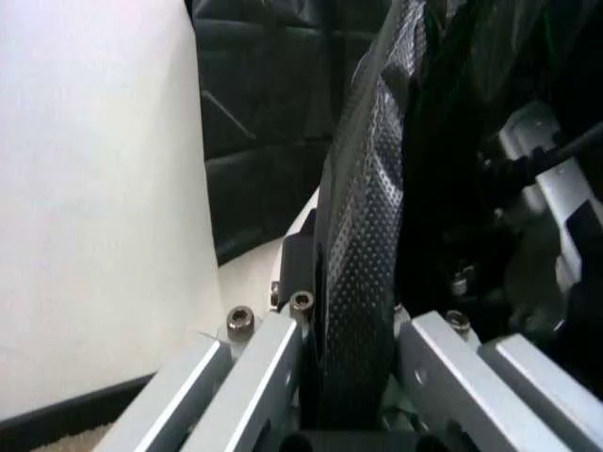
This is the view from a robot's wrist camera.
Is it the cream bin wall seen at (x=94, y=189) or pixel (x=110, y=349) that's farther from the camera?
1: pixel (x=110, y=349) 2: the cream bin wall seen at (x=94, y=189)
1
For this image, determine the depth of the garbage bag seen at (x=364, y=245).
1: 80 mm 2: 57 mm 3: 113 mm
1
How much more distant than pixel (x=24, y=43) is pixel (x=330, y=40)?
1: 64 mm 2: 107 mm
2
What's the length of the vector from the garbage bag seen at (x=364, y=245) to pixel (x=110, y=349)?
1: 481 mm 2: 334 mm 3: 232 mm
1
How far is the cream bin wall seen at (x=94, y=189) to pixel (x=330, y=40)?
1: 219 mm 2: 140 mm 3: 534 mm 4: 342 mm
4
